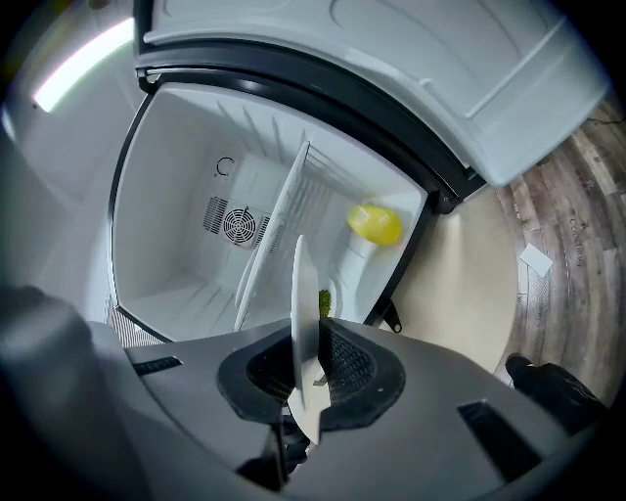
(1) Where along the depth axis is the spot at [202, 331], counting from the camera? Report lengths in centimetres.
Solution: Somewhere near 21.6 cm.
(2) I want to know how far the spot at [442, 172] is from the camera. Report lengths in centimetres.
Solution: It's 11.5 cm away.
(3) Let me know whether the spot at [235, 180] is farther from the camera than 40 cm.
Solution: No.
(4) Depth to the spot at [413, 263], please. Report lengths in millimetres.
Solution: Its depth is about 212 mm.
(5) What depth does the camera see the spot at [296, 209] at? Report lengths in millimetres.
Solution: The camera is 351 mm from the spot at [296, 209].
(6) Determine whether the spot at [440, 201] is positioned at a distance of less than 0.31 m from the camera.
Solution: Yes.
